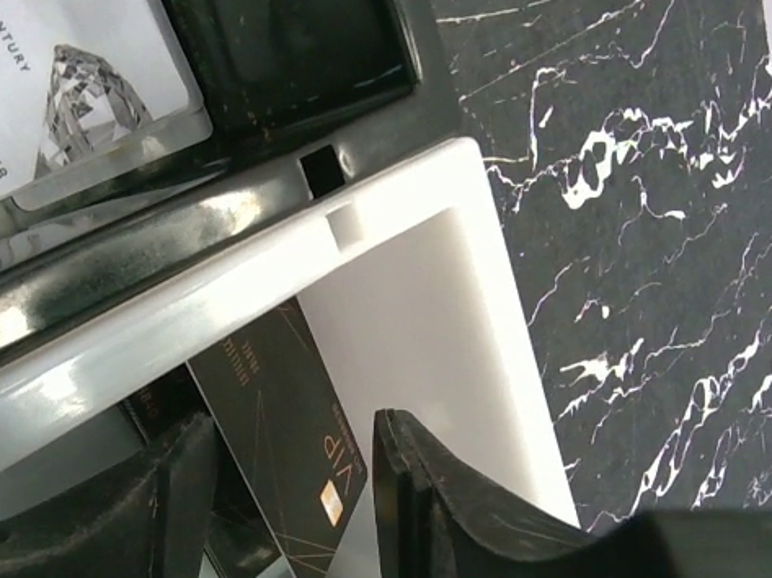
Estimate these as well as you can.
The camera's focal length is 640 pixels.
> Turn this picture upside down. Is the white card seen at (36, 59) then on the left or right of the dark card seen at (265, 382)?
right
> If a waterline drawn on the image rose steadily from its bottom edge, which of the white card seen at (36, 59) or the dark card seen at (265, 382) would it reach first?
the dark card
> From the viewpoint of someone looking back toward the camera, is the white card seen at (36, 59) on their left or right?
right
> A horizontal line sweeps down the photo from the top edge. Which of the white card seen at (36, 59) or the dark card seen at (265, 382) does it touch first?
the white card
